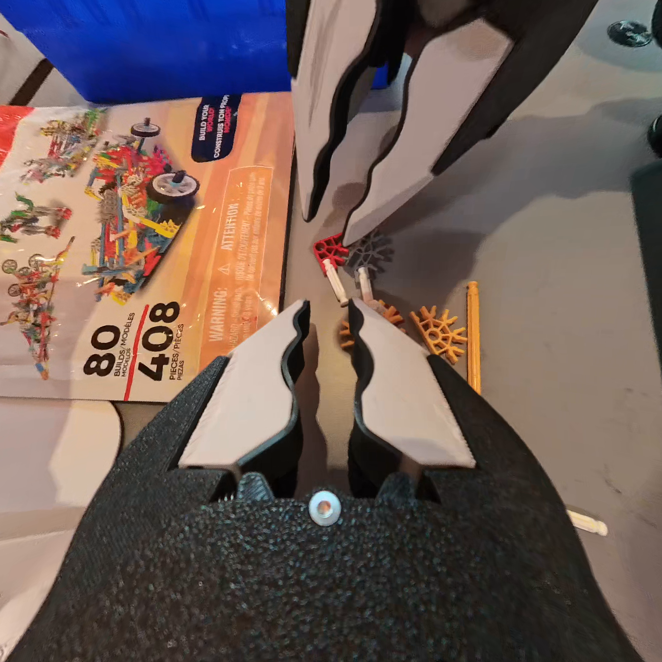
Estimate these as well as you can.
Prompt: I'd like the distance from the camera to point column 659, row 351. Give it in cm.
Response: About 15.9 centimetres from the camera.

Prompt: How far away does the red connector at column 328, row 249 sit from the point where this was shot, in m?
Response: Roughly 0.188 metres from the viewpoint.

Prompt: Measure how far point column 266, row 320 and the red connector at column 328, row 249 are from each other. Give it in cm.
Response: About 6.5 centimetres.

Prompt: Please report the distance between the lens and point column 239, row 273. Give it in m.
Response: I'd estimate 0.171 metres.

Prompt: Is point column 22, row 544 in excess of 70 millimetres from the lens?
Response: yes

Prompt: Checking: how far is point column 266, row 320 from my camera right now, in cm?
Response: Close to 16.6 centimetres.

